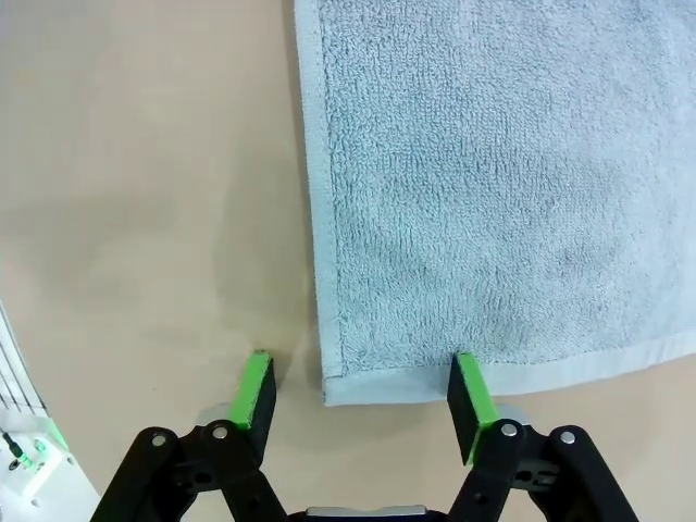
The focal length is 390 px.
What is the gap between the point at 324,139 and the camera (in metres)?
0.118

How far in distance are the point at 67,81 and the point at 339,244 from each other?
119 millimetres

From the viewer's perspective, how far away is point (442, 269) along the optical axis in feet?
0.438

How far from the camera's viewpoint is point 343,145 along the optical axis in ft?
0.388

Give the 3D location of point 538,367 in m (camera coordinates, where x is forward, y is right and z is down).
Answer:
(0.150, 0.080, 0.041)

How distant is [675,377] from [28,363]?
0.346 metres

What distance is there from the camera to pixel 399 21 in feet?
0.342

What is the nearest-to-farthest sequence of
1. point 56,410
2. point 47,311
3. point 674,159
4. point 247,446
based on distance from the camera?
point 247,446 → point 674,159 → point 47,311 → point 56,410

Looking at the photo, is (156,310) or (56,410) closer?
(156,310)

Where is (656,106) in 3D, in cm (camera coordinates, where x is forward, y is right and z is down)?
(11.0, 11.9, -6.4)

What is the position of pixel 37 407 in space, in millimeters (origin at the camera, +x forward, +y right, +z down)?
(338, -368, 163)

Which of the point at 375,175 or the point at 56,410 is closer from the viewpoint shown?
the point at 375,175

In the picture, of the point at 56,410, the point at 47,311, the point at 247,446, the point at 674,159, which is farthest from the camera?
the point at 56,410

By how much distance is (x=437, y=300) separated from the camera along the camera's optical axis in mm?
138

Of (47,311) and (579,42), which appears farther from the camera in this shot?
(47,311)

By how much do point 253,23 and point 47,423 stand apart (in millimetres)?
474

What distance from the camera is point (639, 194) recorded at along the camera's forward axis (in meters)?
0.123

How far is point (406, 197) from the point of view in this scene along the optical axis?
0.124 m

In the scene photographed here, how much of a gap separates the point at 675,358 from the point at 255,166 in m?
0.221

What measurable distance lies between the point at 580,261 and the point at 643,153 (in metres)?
0.051

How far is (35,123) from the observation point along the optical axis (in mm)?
110

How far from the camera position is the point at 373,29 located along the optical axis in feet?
0.346

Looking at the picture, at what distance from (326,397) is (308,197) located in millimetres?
79
